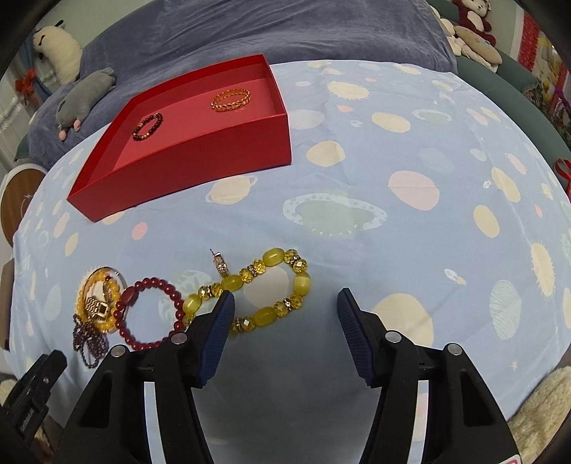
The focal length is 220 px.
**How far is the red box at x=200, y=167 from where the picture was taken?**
16.5 cm

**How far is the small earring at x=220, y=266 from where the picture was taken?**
14.1 cm

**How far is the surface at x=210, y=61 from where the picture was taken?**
58.6 cm

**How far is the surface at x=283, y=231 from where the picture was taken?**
15.1 cm

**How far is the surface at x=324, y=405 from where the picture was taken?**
9.7 cm

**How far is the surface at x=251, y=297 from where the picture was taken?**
13.2 cm

